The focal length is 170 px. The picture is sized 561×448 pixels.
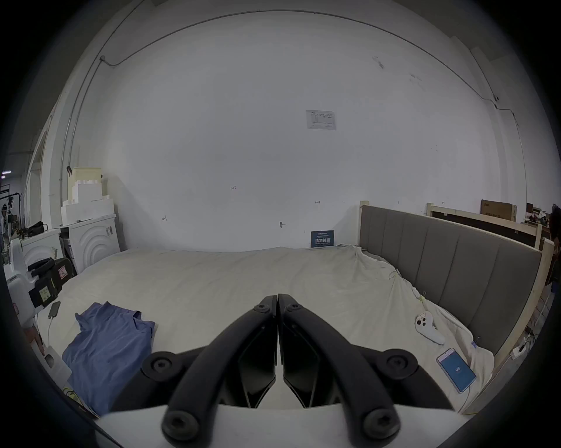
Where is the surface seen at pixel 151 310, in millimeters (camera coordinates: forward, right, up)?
(447, -491, -328)

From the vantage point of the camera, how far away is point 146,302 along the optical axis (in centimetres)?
48.6

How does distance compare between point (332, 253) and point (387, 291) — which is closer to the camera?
point (387, 291)

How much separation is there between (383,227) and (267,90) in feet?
4.181

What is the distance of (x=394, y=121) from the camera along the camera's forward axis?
1.055 m

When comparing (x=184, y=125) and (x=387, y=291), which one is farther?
(x=184, y=125)

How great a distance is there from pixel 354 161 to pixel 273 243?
0.881m

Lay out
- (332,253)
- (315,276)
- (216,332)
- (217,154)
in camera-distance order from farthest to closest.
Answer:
(217,154) > (332,253) > (315,276) > (216,332)

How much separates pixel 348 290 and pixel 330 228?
673mm

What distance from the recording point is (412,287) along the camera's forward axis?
491 mm

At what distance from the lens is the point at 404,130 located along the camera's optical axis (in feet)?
3.504

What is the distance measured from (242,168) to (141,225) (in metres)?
1.106

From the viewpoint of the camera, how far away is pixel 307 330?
6.4 cm

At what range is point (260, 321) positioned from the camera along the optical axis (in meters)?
0.072

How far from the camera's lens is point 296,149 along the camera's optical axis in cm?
111.3

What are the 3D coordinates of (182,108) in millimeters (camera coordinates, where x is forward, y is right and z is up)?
(1013, -828, 983)

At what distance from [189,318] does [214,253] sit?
682 millimetres

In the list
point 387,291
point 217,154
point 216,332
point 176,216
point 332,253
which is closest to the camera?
point 216,332

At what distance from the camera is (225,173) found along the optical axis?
1134 millimetres

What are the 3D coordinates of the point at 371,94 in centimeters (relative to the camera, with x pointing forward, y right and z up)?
(101.1, 79.5, 113.4)

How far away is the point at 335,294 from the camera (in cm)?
58.4

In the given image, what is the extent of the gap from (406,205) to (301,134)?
1082mm

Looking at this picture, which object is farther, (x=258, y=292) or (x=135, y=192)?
(x=135, y=192)
